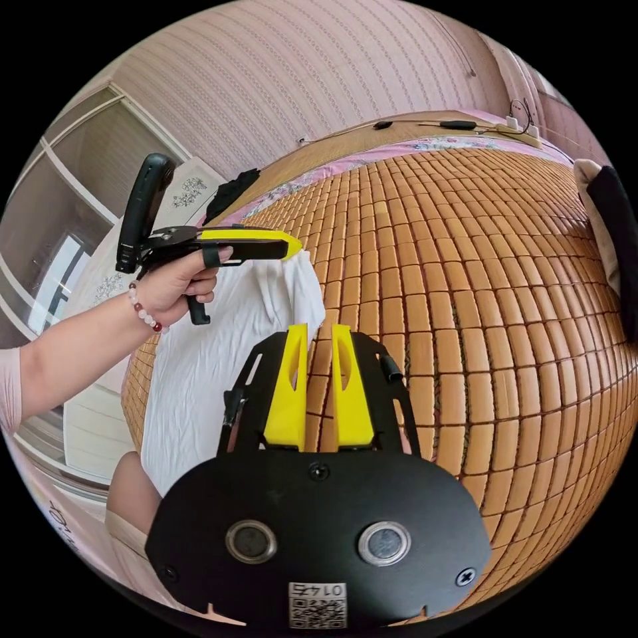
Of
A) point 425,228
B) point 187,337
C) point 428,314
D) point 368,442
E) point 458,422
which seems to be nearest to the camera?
point 368,442

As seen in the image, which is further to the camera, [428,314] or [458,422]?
[428,314]

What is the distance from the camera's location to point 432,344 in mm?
138

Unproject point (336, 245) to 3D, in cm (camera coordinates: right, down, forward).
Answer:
(2.4, -11.3, 25.2)

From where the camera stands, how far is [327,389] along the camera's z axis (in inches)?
6.53

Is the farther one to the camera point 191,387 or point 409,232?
point 191,387

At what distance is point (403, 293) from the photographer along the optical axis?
0.17m

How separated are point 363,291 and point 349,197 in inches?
9.05

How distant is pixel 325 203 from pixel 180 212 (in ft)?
4.39

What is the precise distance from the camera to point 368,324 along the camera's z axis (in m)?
0.18

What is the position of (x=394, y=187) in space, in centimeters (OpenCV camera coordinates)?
(13.2, -24.1, 26.0)

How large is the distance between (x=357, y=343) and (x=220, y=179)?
76.23 inches

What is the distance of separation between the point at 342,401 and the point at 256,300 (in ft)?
0.81

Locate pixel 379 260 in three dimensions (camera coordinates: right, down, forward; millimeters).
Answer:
(70, -76, 204)

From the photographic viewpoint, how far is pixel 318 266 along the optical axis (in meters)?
0.25

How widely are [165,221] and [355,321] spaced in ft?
4.87

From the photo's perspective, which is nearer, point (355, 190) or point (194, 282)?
point (194, 282)

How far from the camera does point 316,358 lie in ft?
0.61

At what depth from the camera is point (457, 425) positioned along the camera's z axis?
0.331 ft

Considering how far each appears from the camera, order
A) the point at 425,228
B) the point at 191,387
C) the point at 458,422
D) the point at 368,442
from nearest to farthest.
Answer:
the point at 368,442, the point at 458,422, the point at 425,228, the point at 191,387

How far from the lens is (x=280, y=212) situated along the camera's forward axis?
1.384ft

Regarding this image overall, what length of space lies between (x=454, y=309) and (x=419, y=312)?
0.03 meters

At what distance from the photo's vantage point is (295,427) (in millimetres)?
61
